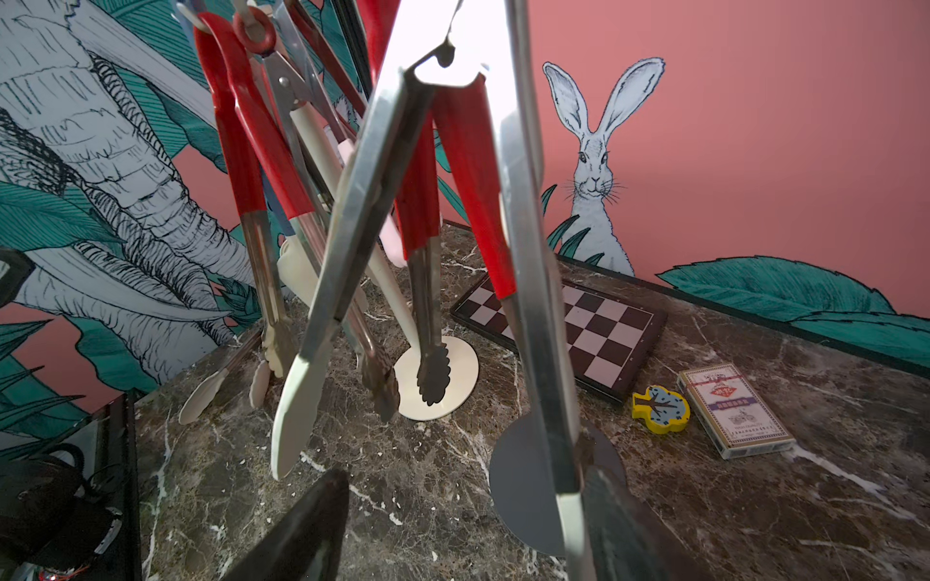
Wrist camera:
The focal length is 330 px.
Position of the yellow toy w.r.t. the fingertips, camera axes x right, y up, z backward, in millimeters.
(225, -63, -267)
